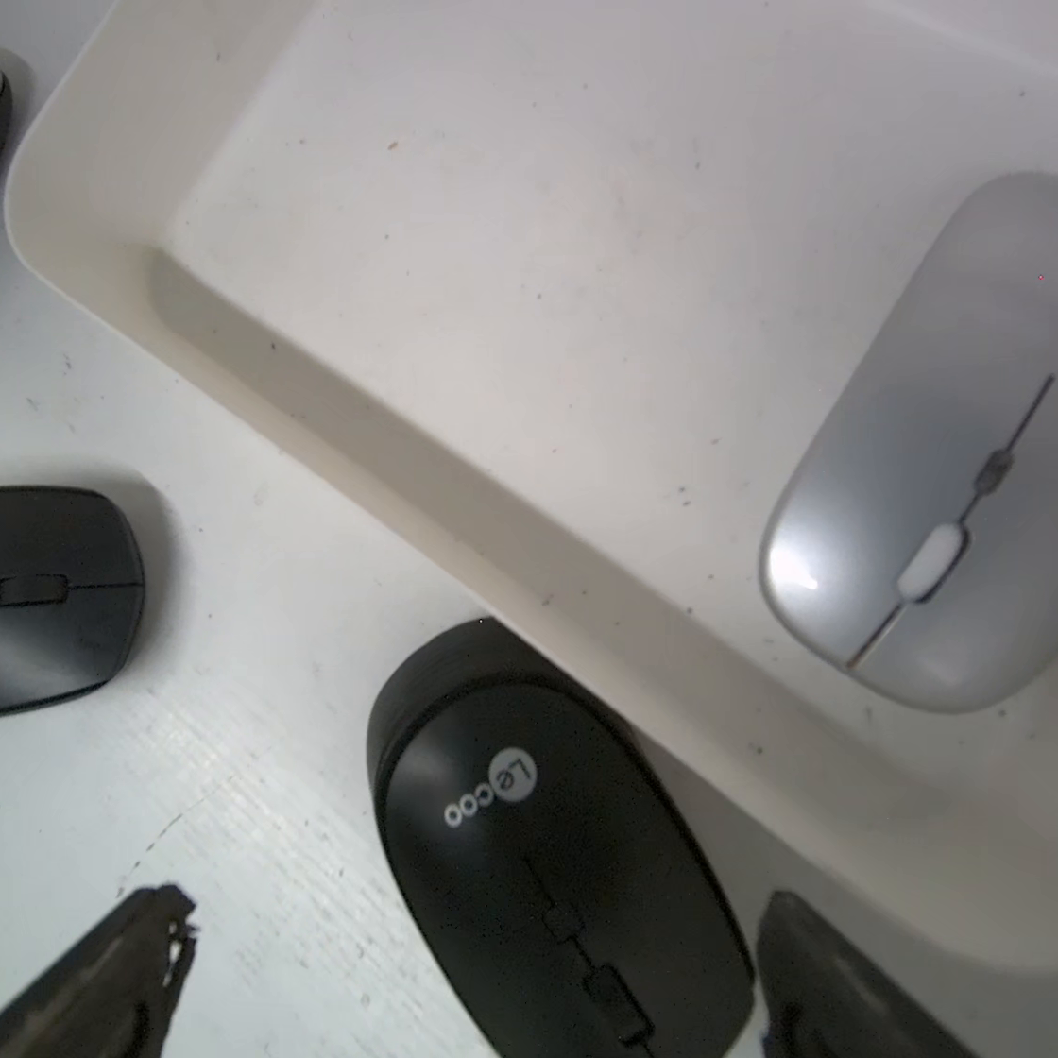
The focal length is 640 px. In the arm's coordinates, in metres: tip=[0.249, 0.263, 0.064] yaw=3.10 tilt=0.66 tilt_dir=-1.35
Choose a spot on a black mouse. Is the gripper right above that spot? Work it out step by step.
Black mouse: pixel (560, 891)
Spot straight below the gripper: (482, 870)
Error right in the picture: about 0.014 m
Error up in the picture: about -0.002 m
Picture right, in the arm's axes = (cos(yaw), sin(yaw)) = (cos(3.10), sin(3.10)) = (-0.999, 0.042)
Picture up, in the arm's axes = (-sin(yaw), cos(yaw)) = (-0.042, -0.999)
Move = error right * picture right + error up * picture up = 0.014 * (-0.999, 0.042) + (-0.002) * (-0.042, -0.999) = (-0.014, 0.003) m
New position = tip + move = (0.249, 0.263) + (-0.014, 0.003) = (0.235, 0.266) m
Length of the move = sqrt((-0.014)^2 + 0.003^2) = 0.014 m
Lined up (within 0.02 m)? 0.014 < 0.02, so yes
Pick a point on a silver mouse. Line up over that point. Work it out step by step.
Silver mouse: pixel (976, 493)
Spot straight below the gripper: (482, 870)
Error right in the picture: about 0.097 m
Error up in the picture: about 0.069 m
Picture right, in the arm's axes = (cos(yaw), sin(yaw)) = (cos(3.10), sin(3.10)) = (-0.999, 0.042)
Picture up, in the arm's axes = (-sin(yaw), cos(yaw)) = (-0.042, -0.999)
Move = error right * picture right + error up * picture up = 0.097 * (-0.999, 0.042) + 0.069 * (-0.042, -0.999) = (-0.100, -0.065) m
New position = tip + move = (0.249, 0.263) + (-0.100, -0.065) = (0.149, 0.198) m
Length of the move = sqrt((-0.100)^2 + (-0.065)^2) = 0.119 m
Lined up before the move (within 0.02 m)? 0.119 >= 0.02, so no
